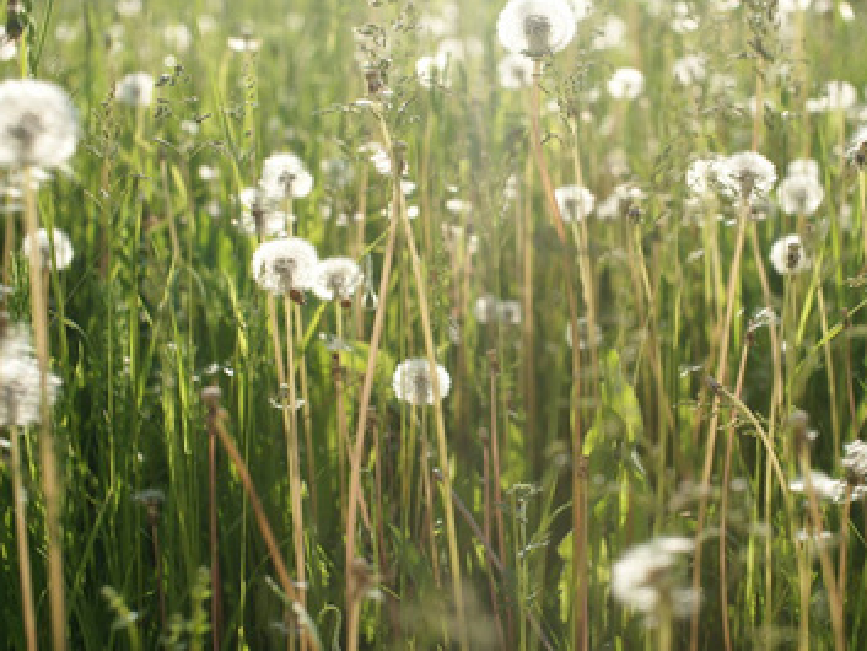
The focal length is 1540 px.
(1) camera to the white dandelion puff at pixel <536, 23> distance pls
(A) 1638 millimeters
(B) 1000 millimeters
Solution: (B)
